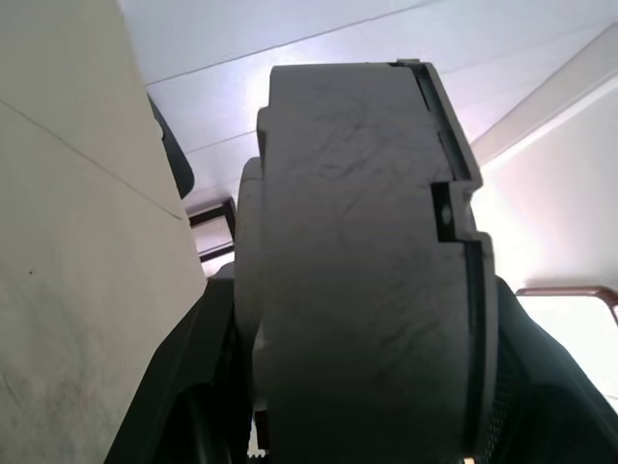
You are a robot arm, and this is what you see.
What's the distance to point (x=314, y=126) from the camera position?
1: 8.3 inches 2: 5.0 inches 3: 13.9 inches 4: 3.0 inches
4
Point (x=243, y=356): more than 5 inches from the lens or not?
1: No 2: Yes
1
Estimate how far from the lens point (x=391, y=296) is.
1: 2.5 inches 2: 7.7 inches 3: 4.4 inches
1
Checking: how far is point (x=382, y=441) from my camera right now?
1: 3.9 inches 2: 0.9 inches 3: 2.4 inches 4: 1.5 inches
3
What's the depth of point (x=386, y=398) in this frame?
1: 0.5 inches 2: 2.4 inches 3: 1.5 inches 4: 0.9 inches
2
